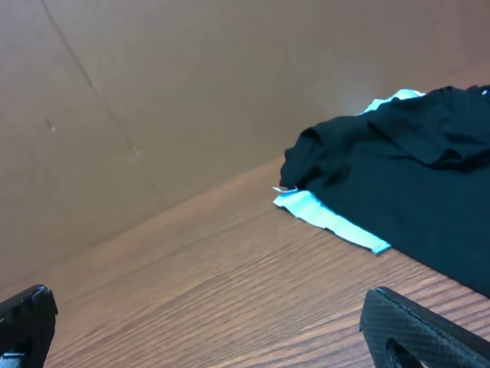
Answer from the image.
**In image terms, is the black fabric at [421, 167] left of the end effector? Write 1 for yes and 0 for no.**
0

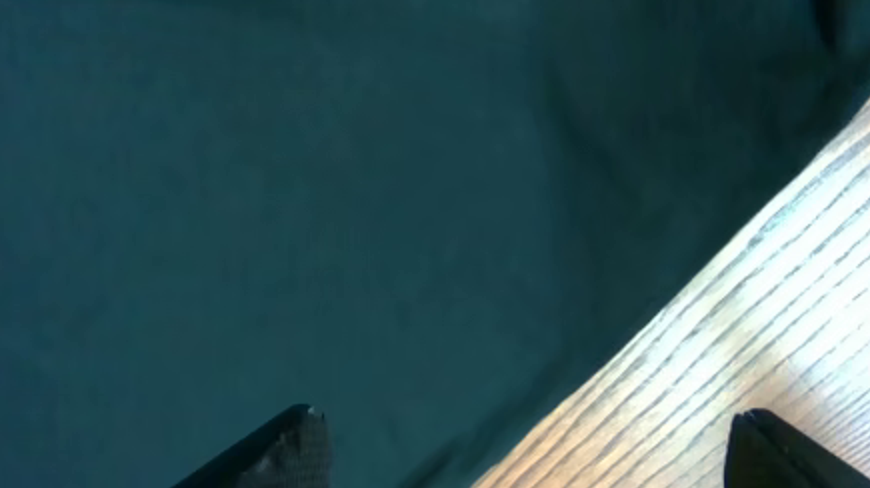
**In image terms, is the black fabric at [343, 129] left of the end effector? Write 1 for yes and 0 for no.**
1

